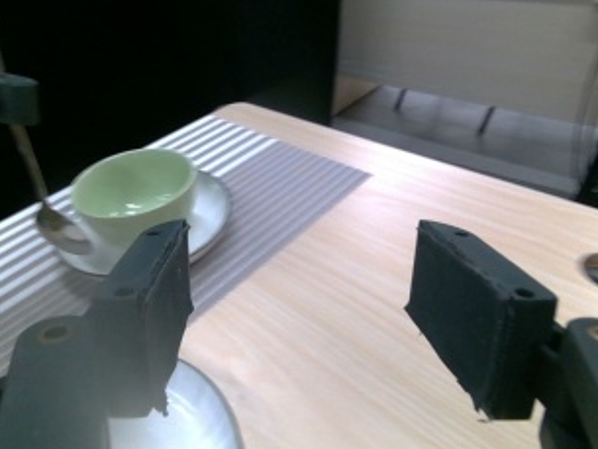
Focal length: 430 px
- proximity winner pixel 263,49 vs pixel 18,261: Pixel 18,261
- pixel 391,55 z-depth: 1.670 m
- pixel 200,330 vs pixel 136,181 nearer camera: Pixel 200,330
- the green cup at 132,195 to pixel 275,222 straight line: 0.159 m
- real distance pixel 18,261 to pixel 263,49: 1.370 m
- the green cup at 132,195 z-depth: 0.451 m
